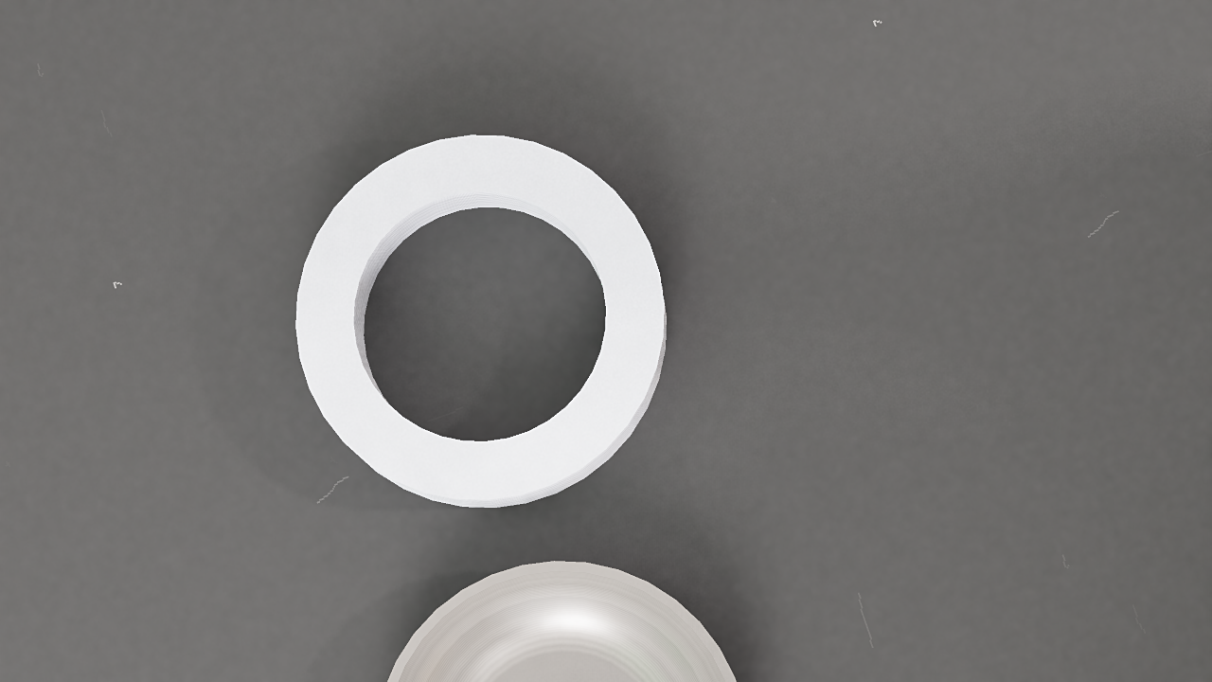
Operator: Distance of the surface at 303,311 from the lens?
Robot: 35.9 in
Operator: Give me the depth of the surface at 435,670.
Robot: 35.7 in
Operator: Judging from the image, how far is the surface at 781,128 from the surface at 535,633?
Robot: 6.8 in
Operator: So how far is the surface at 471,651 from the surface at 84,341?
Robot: 6.1 in
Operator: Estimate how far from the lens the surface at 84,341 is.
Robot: 37.0 in
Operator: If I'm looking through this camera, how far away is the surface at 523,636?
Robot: 35.9 in
